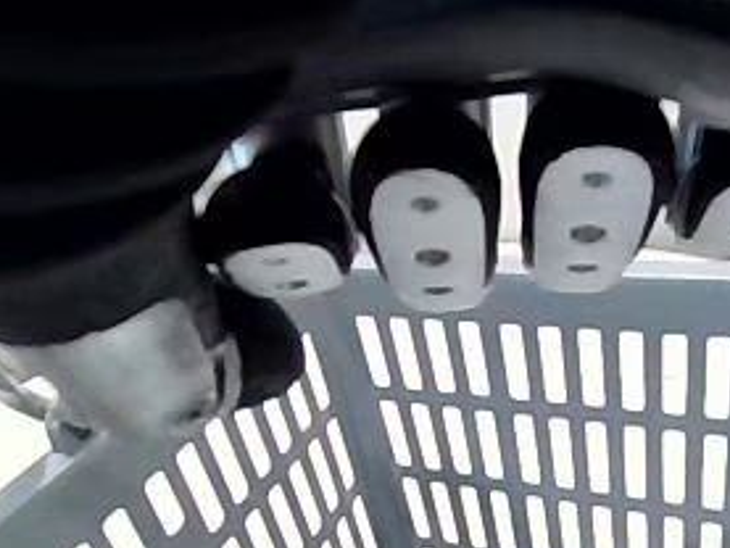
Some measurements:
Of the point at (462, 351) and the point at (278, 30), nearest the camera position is the point at (278, 30).
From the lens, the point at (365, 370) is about 316 mm away.
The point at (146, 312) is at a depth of 87 mm.
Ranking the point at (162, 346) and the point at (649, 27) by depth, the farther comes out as the point at (162, 346).
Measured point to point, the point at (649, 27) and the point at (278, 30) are 32 mm apart.
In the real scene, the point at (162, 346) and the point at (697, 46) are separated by 64 mm, point to point.
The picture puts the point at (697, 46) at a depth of 69 mm.
